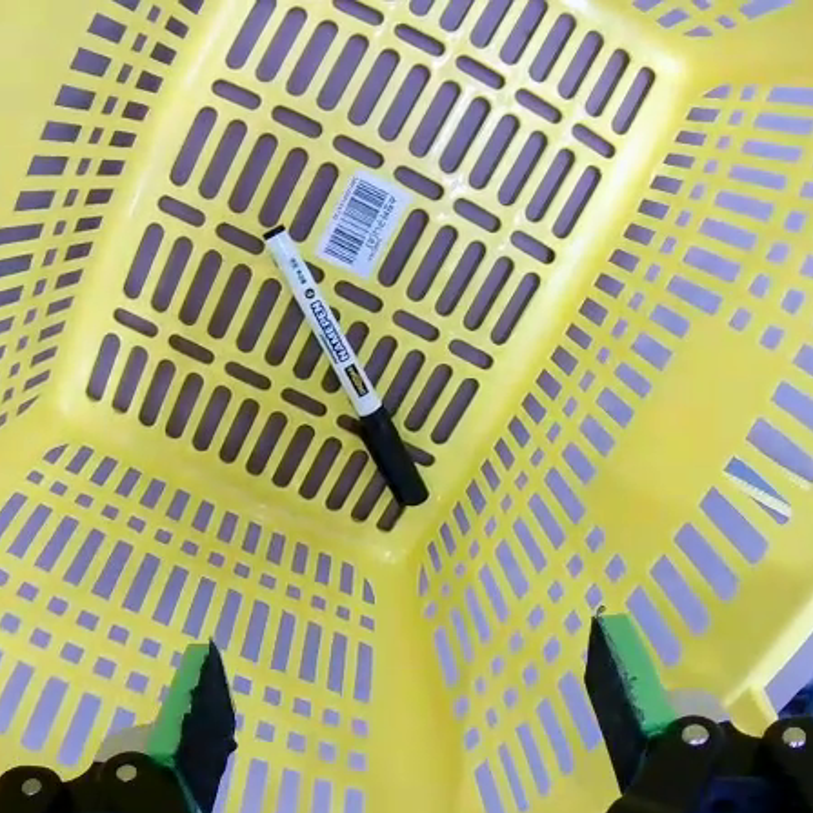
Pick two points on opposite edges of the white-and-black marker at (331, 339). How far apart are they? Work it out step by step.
True size ≈ 13.6 cm
Edges: (274, 230), (417, 505)
Apparent size = sqrt((417 - 274)^2 + (505 - 230)^2) = 310 px
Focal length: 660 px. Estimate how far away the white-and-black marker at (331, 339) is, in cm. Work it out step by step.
Depth = focal length * true size / apparent size = 660 * 13.6 / 310 = 29.0 cm
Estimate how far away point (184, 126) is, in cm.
24.1
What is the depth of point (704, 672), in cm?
14.2
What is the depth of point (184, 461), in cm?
30.0
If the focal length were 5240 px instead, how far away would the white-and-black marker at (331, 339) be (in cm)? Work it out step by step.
Depth = focal length * true size / apparent size = 5240 * 13.6 / 310 = 229.9 cm
